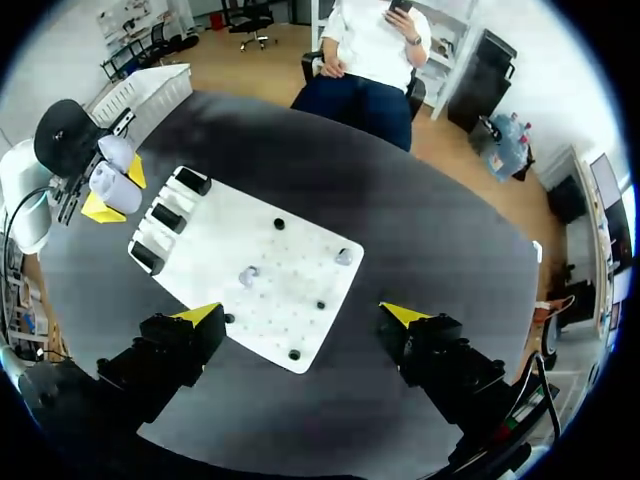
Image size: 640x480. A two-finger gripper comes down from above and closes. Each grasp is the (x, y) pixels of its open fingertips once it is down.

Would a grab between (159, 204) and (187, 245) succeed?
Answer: Yes

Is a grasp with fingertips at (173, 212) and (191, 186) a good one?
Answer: No

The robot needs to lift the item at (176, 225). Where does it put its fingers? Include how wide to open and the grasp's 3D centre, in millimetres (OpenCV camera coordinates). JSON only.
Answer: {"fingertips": [[165, 235], [181, 208]], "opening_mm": 43, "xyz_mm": [-178, -15, 238]}

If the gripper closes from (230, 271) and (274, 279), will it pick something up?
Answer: Yes

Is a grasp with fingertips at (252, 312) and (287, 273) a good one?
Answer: No

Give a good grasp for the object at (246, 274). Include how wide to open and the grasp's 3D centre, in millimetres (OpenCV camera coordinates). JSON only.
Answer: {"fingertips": [[237, 273], [266, 279]], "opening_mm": 33, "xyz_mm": [-60, 46, 216]}

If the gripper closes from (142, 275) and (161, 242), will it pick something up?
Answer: Yes

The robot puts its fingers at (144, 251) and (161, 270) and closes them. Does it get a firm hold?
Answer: No

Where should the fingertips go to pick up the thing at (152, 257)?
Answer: [[145, 274], [159, 246]]

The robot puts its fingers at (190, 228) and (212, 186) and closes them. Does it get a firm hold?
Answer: No

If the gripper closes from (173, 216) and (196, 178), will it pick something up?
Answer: No

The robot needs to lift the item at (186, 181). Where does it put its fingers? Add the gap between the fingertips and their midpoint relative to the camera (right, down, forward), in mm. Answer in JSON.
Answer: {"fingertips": [[188, 198], [205, 174]], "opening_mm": 42, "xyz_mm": [-152, -65, 256]}

